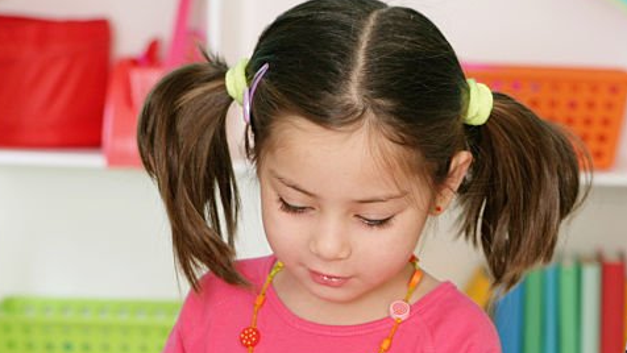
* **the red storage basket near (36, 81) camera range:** 2.40 m
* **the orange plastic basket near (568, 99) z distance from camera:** 2.37 m
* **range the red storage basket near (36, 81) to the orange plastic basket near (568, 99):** 0.56 m
